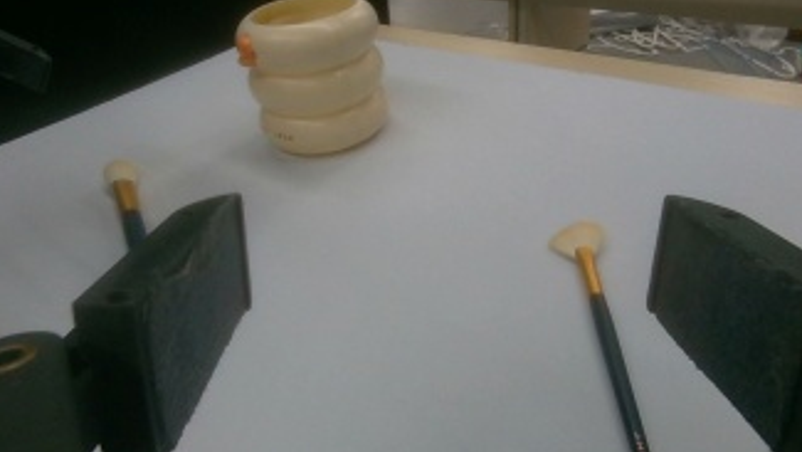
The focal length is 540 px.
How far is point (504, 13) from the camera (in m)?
2.286
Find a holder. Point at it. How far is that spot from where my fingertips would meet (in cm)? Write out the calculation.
Where the fingertips would meet: pixel (441, 217), depth ≈ 11.2 cm
Holder: pixel (317, 75), depth ≈ 37.0 cm
Ahead = object depth - fingertip depth = 37.0 - 11.2 = 25.8 cm
Right of the fingertips ≈ -6.5 cm
Down from the fingertips ≈ -8.2 cm
Total distance = √(ahead² + right² + down²) = √(25.8² + (-6.5)² + (-8.2)²) = 27.8 cm
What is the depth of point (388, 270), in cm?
29.4
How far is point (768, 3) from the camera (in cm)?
141.7
